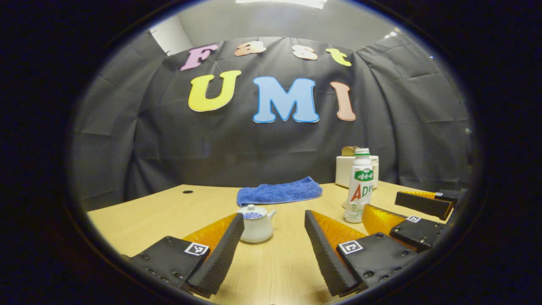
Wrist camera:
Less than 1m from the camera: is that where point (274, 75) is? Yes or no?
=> yes
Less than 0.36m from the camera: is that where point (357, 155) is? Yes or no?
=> yes
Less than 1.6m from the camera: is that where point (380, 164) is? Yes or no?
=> yes
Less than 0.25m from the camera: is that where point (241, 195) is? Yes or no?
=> no
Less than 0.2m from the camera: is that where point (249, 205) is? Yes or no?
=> no
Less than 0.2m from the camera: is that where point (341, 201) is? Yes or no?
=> no
